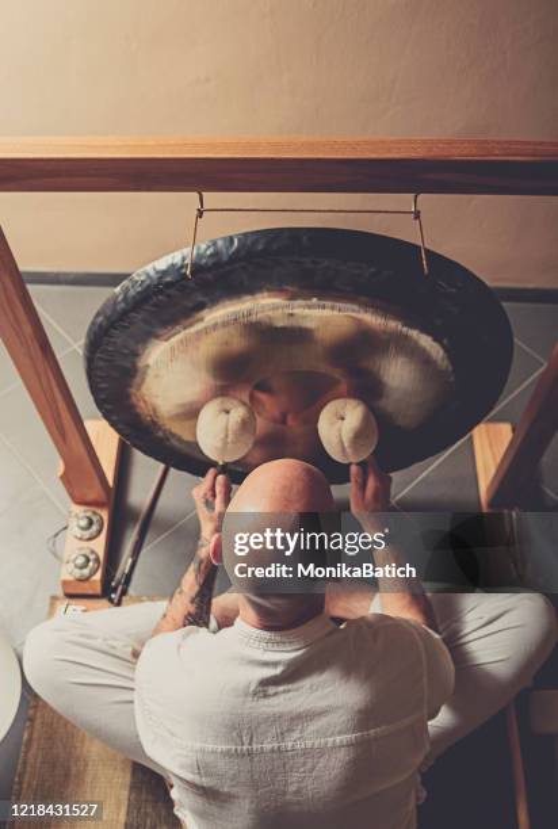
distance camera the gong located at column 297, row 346 Somewhere near 2.5 m.
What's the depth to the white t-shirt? Close to 2.4 m.
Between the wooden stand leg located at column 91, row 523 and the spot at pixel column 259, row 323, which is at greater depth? It's the wooden stand leg located at column 91, row 523.
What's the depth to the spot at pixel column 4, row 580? Roughly 3.2 m.
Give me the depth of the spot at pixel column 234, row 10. The depth is 3.0 m.
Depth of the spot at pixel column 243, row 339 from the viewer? Approximately 2.5 m.
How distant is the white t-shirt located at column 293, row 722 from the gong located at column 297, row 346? Just about 0.7 m.
